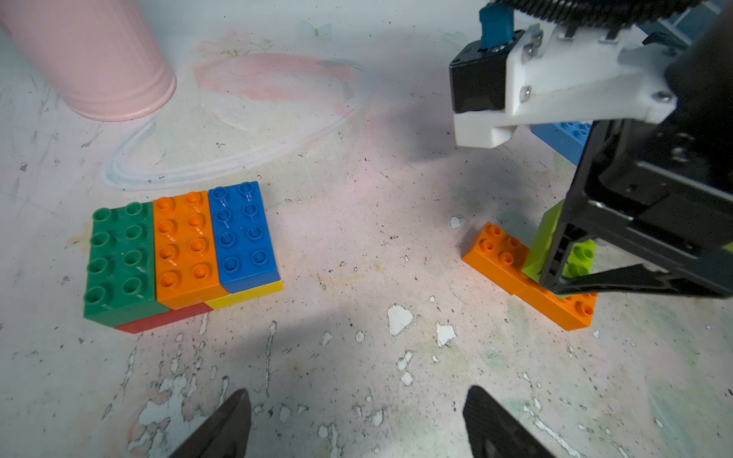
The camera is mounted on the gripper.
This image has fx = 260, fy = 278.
How long is the blue brick at (245, 255) in actual size? -> 66 millimeters
How far is the part-built block at (176, 315) to the blue brick at (245, 255)? -> 59 millimeters
Tell me the distance from the viewpoint to the part-built block at (176, 315). -> 162 millimeters
What is the depth value of the blue brick at (245, 255)? -> 154 millimeters
